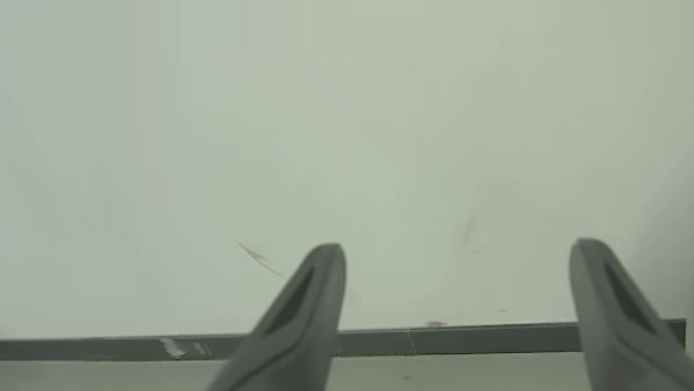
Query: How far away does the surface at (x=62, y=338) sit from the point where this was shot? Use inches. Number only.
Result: 36
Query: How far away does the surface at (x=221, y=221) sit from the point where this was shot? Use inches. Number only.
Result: 26
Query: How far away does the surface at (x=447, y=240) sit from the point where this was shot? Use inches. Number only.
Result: 23
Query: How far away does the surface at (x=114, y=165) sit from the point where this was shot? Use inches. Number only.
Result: 26
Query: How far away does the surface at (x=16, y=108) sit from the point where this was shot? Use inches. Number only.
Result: 26
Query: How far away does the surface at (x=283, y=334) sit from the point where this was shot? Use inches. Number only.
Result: 3
